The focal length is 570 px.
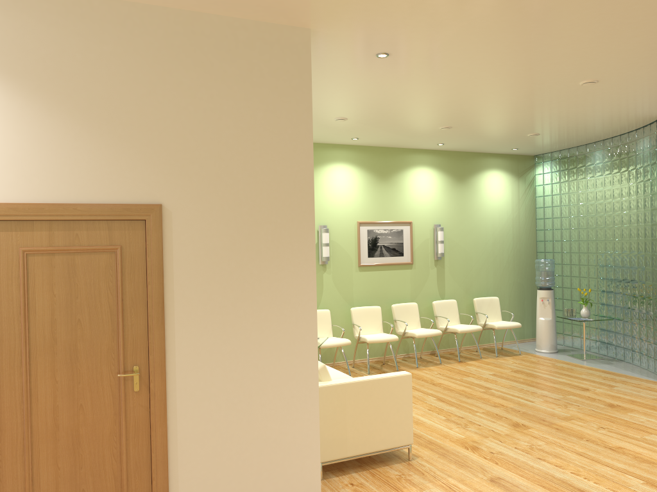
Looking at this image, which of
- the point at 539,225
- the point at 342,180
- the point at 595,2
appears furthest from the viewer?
the point at 539,225

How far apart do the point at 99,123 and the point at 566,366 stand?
720cm

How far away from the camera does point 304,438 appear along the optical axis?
3.92 metres

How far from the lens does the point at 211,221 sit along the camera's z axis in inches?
144

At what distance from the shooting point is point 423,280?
9253 millimetres

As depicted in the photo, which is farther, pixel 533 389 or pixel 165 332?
pixel 533 389

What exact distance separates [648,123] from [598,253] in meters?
2.18

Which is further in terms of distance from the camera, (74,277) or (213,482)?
(213,482)

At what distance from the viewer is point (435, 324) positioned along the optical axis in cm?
935

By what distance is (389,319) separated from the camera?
8.98 metres

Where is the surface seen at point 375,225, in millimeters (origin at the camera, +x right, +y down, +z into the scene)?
(736, -315, 8878)

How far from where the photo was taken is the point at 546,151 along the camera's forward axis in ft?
32.2

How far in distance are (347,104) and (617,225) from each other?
4899mm

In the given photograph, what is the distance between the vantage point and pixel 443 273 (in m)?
9.42

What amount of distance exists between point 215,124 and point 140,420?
1908 mm

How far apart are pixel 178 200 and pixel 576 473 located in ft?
12.0

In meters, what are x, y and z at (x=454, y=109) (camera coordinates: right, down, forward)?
(1.44, -1.56, 6.49)

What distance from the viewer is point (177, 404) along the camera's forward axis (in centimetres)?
356

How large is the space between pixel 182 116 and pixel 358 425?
2.73 meters

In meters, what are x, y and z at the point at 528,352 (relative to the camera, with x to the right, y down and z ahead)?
(3.24, 1.73, 9.23)

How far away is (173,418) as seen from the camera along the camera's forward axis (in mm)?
3545

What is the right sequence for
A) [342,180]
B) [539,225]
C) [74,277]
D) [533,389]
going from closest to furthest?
[74,277], [533,389], [342,180], [539,225]

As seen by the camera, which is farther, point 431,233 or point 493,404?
point 431,233
